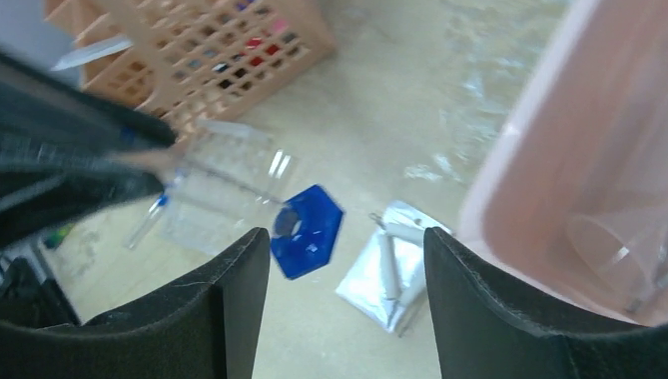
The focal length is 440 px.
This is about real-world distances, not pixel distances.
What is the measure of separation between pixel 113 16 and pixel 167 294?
1.067ft

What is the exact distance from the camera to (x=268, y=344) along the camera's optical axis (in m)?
0.402

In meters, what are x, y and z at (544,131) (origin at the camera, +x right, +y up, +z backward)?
(0.108, 0.030, -0.218)

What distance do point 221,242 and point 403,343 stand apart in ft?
0.715

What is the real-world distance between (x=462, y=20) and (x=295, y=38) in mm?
160

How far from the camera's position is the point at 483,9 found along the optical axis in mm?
384

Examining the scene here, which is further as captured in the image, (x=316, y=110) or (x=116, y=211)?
(x=116, y=211)

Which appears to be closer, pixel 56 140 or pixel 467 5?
pixel 56 140

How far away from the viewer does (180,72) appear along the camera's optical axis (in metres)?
0.420

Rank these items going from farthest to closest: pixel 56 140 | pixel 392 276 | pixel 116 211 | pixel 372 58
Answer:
pixel 116 211, pixel 372 58, pixel 392 276, pixel 56 140

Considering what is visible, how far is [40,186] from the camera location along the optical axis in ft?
0.552

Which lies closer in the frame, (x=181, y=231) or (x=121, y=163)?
(x=121, y=163)

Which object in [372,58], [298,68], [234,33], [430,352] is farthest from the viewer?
[298,68]

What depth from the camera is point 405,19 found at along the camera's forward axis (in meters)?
0.420

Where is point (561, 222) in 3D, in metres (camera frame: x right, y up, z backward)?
(0.167, -0.024, -0.310)

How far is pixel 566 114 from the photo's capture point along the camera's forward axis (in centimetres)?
23.6

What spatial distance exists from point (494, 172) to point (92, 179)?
0.171 m

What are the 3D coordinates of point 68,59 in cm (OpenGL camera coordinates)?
(-28.8, 14.1, -47.8)

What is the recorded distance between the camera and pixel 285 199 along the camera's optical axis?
434 millimetres

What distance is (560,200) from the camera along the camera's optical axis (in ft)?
1.029

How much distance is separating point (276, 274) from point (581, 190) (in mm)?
272

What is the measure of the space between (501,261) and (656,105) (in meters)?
0.213

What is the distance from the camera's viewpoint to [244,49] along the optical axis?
1.352 ft
